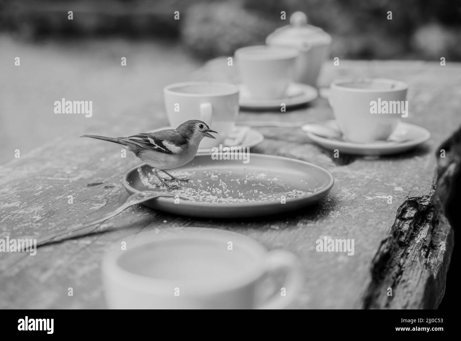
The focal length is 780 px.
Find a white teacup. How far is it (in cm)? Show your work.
Location: (196, 272)
Endpoints: (103, 272), (299, 273)
Span in the image = √((299 − 103)² + (273 − 272)²) = 196 px
True span ≈ 12.8 cm
Distance from the camera = focal length × true span ÷ span in the image = 780 × 12.8 ÷ 196 = 50.9 cm
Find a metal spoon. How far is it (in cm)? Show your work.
Location: (116, 211)
Endpoints: (22, 250), (184, 197)
Span in the image = √((184 − 22)² + (250 − 197)²) = 170 px
True span ≈ 14.3 cm
Distance from the camera = focal length × true span ÷ span in the image = 780 × 14.3 ÷ 170 = 65.6 cm
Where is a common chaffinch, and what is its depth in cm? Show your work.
Location: (166, 146)
Endpoints: (80, 136), (215, 137)
Span in the image = √((215 − 80)² + (137 − 136)²) = 135 px
True span ≈ 12.7 cm
Distance from the camera = focal length × true span ÷ span in the image = 780 × 12.7 ÷ 135 = 73.4 cm
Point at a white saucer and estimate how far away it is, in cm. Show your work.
Location: (376, 147)
Endpoints: (310, 138), (430, 137)
Span in the image = √((430 − 310)² + (138 − 137)²) = 120 px
True span ≈ 13.2 cm
Distance from the camera = focal length × true span ÷ span in the image = 780 × 13.2 ÷ 120 = 85.8 cm
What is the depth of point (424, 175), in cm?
80.5
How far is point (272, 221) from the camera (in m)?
0.66
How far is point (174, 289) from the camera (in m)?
0.49
